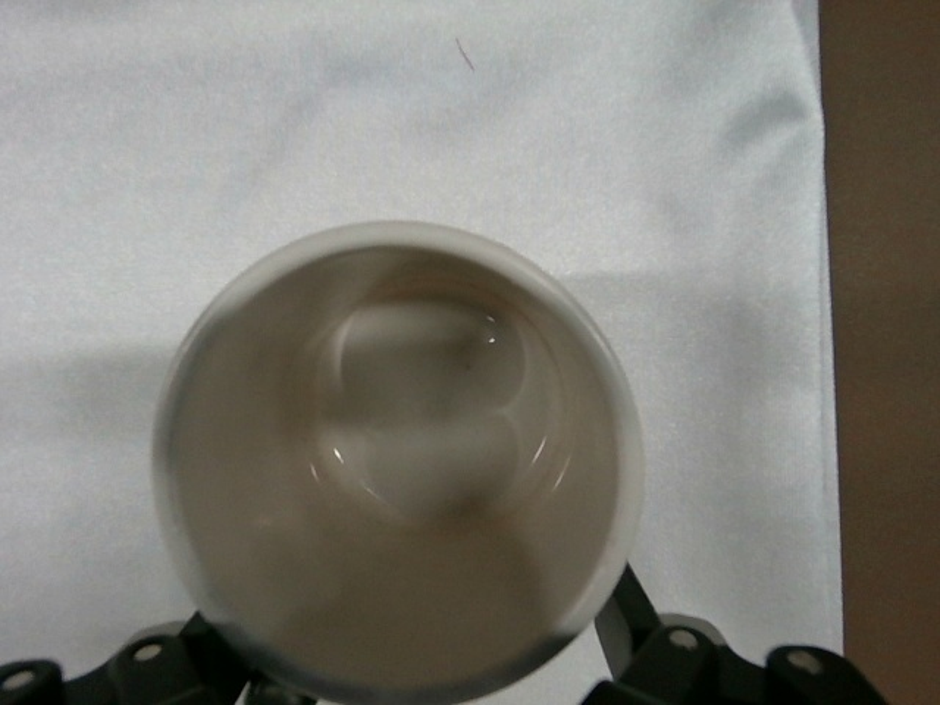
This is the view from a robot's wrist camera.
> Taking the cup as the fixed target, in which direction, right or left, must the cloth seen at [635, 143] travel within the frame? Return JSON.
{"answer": "left"}
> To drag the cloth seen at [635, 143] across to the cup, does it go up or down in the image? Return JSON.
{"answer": "down"}
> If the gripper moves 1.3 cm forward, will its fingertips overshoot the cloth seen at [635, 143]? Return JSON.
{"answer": false}
